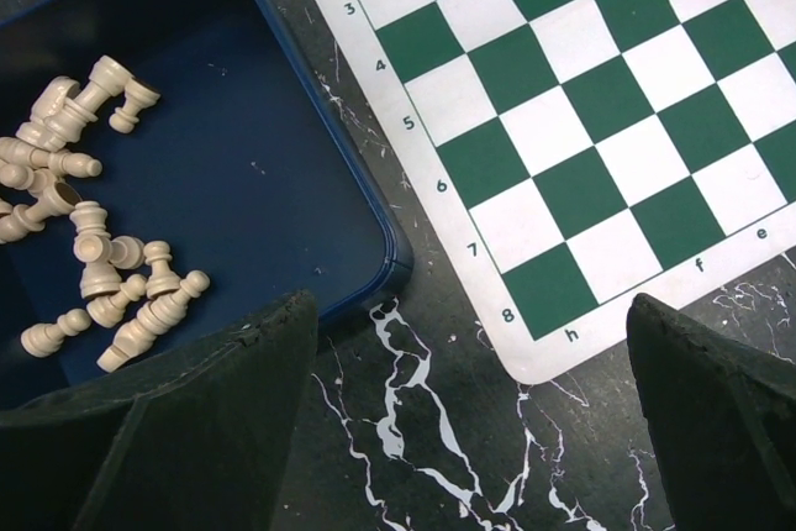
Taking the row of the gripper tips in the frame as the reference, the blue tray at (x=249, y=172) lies above it.
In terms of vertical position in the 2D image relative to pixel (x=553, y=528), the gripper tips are further up.
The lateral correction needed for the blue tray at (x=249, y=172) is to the left.
